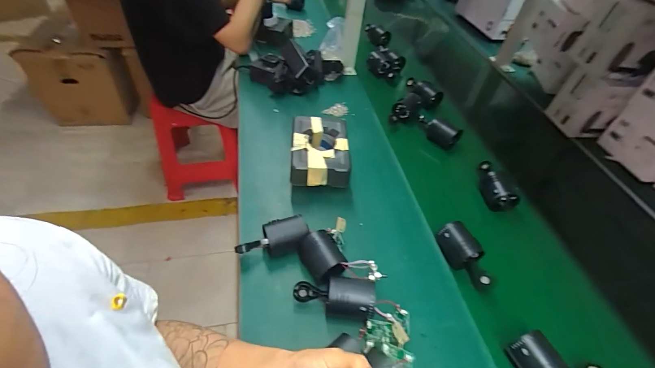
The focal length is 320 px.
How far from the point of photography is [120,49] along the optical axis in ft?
5.650

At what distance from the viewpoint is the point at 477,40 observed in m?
1.661

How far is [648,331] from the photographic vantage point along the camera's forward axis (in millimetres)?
787

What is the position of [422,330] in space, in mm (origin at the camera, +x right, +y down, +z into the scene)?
(144, 222, 482)

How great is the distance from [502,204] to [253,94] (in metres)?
0.699

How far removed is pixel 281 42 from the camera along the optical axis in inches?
41.77

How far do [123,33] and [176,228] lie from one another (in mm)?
1071

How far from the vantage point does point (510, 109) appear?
3.737ft

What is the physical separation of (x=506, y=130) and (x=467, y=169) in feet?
1.440

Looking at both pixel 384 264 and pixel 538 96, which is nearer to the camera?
pixel 384 264

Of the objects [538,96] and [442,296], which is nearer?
[442,296]

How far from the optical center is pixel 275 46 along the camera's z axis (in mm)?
1067

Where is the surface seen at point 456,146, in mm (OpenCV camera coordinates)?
(325, -93, 801)

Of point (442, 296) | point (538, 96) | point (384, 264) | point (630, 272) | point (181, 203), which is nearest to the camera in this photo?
point (442, 296)

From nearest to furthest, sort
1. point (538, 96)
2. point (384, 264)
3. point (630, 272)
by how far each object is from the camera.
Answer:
1. point (384, 264)
2. point (630, 272)
3. point (538, 96)

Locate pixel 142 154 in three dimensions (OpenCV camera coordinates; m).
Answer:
(-0.997, -0.157, 1.720)

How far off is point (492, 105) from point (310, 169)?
950 mm

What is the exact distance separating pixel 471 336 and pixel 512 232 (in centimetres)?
54.6

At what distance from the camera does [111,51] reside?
1.743m

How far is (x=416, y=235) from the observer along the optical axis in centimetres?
57.8

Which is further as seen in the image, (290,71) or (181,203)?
(181,203)

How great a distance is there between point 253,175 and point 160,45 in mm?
585

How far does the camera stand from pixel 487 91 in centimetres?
122.4
